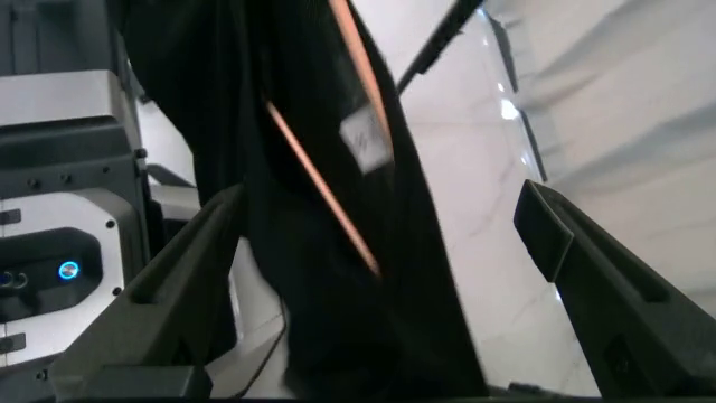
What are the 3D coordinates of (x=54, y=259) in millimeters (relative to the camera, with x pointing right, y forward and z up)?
(-264, 315, -49)

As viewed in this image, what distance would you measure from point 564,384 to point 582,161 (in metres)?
0.81

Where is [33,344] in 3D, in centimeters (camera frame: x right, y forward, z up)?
(-25.5, 28.4, -11.1)

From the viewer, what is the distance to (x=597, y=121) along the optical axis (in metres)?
1.29

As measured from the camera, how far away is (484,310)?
48.81 inches

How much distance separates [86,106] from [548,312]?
146.3 centimetres

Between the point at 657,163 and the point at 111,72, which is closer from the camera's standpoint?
the point at 111,72

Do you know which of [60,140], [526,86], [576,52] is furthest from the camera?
[526,86]

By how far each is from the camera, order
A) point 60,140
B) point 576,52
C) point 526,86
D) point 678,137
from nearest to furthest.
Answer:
1. point 60,140
2. point 678,137
3. point 576,52
4. point 526,86

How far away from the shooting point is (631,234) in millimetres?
1231

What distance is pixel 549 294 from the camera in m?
1.34

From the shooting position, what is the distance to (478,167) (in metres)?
1.42

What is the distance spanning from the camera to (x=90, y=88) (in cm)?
33.6

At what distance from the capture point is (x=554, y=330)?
4.285ft

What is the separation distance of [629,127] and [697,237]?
0.39m

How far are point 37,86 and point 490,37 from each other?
1.75 meters

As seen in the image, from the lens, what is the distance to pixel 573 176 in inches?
52.47

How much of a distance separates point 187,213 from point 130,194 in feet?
1.52

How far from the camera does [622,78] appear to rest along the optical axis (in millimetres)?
1195

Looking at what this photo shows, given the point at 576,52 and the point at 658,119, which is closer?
the point at 658,119

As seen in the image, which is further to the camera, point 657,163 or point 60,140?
point 657,163

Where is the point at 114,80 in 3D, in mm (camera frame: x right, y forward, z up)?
(-239, 356, 123)

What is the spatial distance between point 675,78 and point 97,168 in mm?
1425
